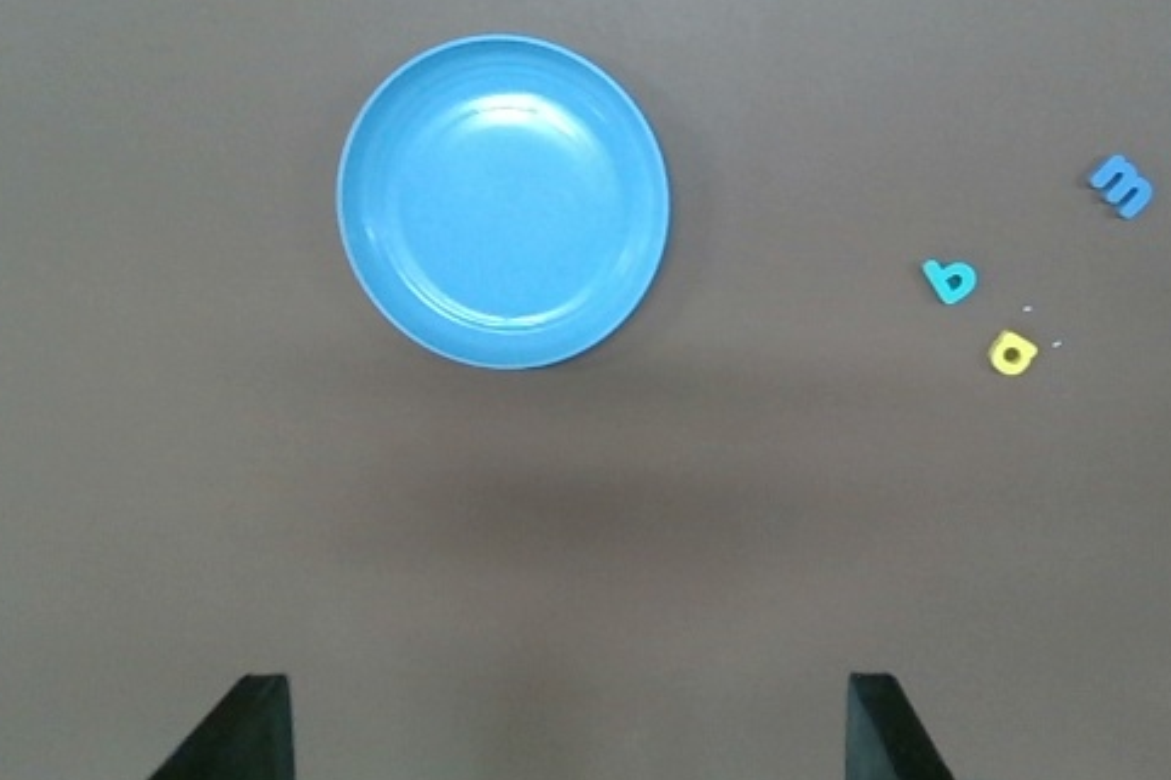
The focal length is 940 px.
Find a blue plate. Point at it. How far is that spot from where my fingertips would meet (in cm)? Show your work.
Where the fingertips would meet: pixel (572, 694), depth: about 16.4 cm
Blue plate: pixel (504, 176), depth: about 57.6 cm
Ahead = object depth - fingertip depth = 57.6 - 16.4 = 41.2 cm
Right of the fingertips: about -6.8 cm
Down from the fingertips: about -16.1 cm
Distance = sqrt(ahead^2 + right^2 + down^2) = sqrt(41.2^2 + (-6.8)^2 + (-16.1)^2) = 44.8 cm
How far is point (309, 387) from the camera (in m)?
0.61
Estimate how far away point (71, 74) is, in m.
0.57
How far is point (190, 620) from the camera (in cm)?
64.8
